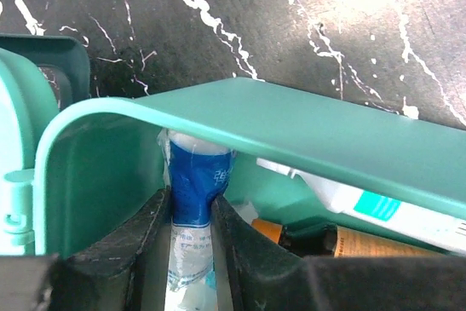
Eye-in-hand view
Seen from the wrist camera, the white bottle at (448, 232) is offset from the fingertips by 9.8 cm right.
